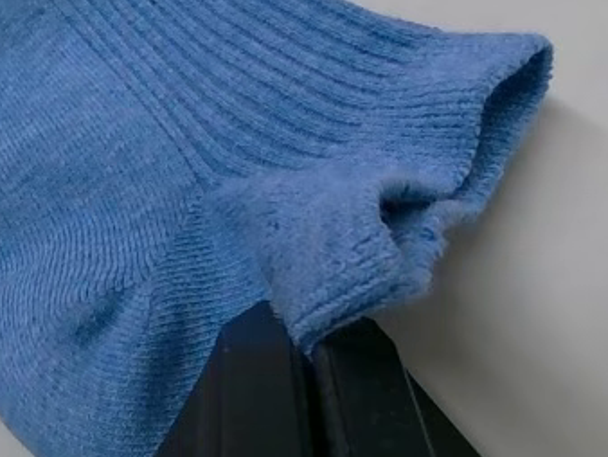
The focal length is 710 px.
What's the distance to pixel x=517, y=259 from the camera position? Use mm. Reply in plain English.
In camera coordinates, pixel x=517, y=259 has a depth of 100 millimeters.
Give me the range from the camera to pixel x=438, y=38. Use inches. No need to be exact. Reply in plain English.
Looking through the camera, pixel x=438, y=38 is about 4 inches away.
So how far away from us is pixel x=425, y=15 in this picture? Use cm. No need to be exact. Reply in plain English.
The distance from the camera to pixel x=425, y=15 is 12 centimeters.
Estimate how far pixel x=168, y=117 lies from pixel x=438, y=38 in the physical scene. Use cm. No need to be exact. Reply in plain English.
The actual distance between pixel x=438, y=38 and pixel x=168, y=117 is close to 5 centimeters.
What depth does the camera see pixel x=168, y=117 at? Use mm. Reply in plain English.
Measured from the camera, pixel x=168, y=117 is 120 millimeters away.
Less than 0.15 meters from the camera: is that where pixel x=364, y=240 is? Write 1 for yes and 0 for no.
1
